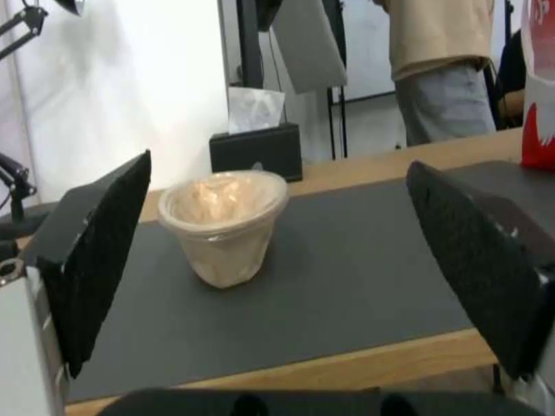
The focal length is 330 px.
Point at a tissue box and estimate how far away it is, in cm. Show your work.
Pixel: (256, 150)
Endpoints: (211, 160), (300, 151)
Size in the image = sqrt((300 - 211)^2 + (160 - 151)^2) = 89 px
Actual size ≈ 19.6 cm
Distance from the camera = focal length * actual size / size in the image = 330 * 19.6 / 89 = 72.7 cm
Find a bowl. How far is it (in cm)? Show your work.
Pixel: (223, 226)
Endpoints: (179, 242), (281, 212)
Size in the image = sqrt((281 - 179)^2 + (242 - 212)^2) = 106 px
Actual size ≈ 10.7 cm
Distance from the camera = focal length * actual size / size in the image = 330 * 10.7 / 106 = 33.3 cm
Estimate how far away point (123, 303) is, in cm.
37.5
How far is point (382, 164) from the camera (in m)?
0.77
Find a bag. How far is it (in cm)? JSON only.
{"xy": [551, 61], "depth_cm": 47.1}
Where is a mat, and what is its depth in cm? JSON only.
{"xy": [334, 281], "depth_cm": 34.6}
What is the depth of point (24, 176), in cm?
72.3
